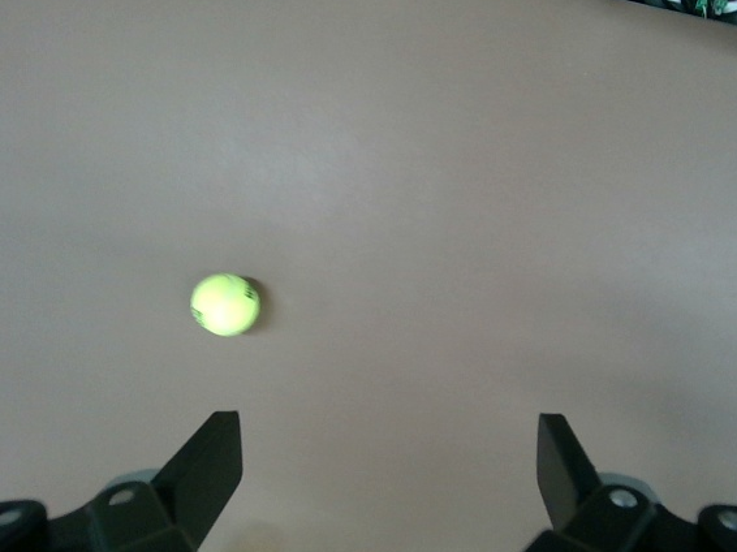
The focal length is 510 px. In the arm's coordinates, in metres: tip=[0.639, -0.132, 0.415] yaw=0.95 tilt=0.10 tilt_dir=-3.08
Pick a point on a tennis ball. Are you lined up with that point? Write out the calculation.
Tennis ball: pixel (224, 298)
Spot straight below the gripper: (436, 302)
Gap right in the picture ≈ -0.227 m
Gap up in the picture ≈ 0.011 m
Picture right, in the arm's axes = (cos(yaw), sin(yaw)) = (cos(0.95), sin(0.95)) = (0.582, 0.813)
Picture up, in the arm's axes = (-sin(yaw), cos(yaw)) = (-0.813, 0.582)
Move = gap right * picture right + gap up * picture up = -0.227 * (0.582, 0.813) + 0.011 * (-0.813, 0.582) = (-0.141, -0.178) m
Goal = tip + move = (0.639, -0.132) + (-0.141, -0.178) = (0.498, -0.310) m
Length of the move = sqrt((-0.141)^2 + (-0.178)^2) = 0.227 m
Lined up (within 0.02 m)? 0.227 >= 0.02, so no
